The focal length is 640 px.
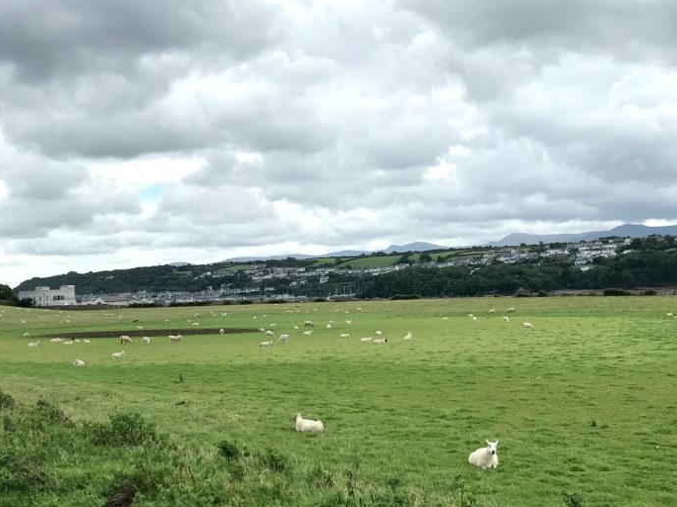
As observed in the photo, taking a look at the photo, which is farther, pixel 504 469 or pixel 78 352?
pixel 78 352

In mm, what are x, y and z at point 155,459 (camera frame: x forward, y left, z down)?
(11368, 3349, 3778)

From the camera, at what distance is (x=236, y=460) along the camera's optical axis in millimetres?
11672

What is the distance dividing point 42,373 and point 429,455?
76.9ft

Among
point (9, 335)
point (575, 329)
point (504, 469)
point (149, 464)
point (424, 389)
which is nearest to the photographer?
point (149, 464)

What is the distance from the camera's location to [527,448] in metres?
15.0

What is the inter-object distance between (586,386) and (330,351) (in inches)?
712

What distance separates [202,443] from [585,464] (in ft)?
27.7

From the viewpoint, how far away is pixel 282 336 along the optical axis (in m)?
47.0

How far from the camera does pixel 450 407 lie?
20.3 meters

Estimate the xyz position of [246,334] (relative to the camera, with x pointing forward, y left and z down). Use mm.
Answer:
(55411, 8131, 7129)

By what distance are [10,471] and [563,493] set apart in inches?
386

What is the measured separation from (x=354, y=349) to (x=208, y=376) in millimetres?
12494

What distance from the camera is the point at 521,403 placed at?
20.7 meters

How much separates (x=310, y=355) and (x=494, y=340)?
486 inches

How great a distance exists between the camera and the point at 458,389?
23.8 m

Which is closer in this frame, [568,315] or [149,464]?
[149,464]

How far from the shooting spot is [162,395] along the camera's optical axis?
23.4 m

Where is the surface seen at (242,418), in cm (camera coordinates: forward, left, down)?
(1874, 287, 493)

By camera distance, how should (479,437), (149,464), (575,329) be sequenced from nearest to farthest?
(149,464) < (479,437) < (575,329)

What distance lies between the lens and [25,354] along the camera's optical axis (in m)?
41.1

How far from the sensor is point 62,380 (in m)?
27.8

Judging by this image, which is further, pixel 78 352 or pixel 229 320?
pixel 229 320
